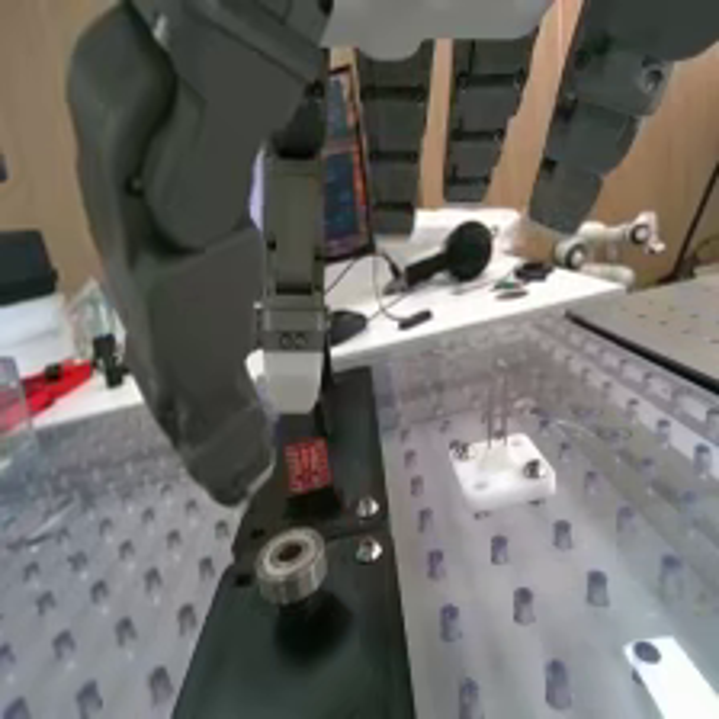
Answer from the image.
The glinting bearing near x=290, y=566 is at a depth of 14.1cm.
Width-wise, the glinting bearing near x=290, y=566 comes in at 2.2cm.
